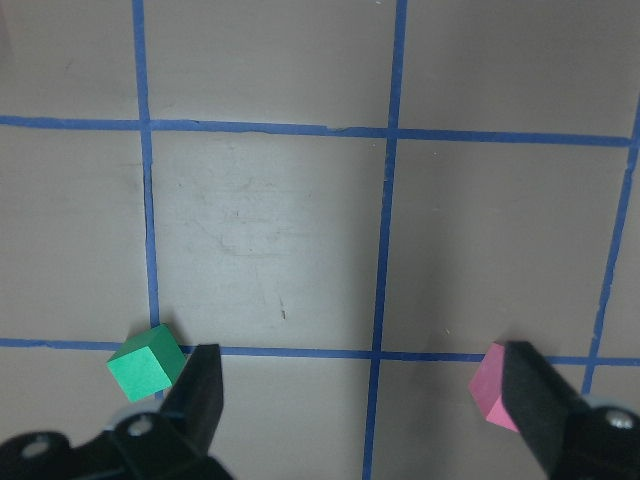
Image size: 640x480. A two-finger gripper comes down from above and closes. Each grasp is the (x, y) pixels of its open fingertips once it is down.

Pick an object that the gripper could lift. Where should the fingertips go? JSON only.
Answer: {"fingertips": [[132, 331], [165, 386]]}

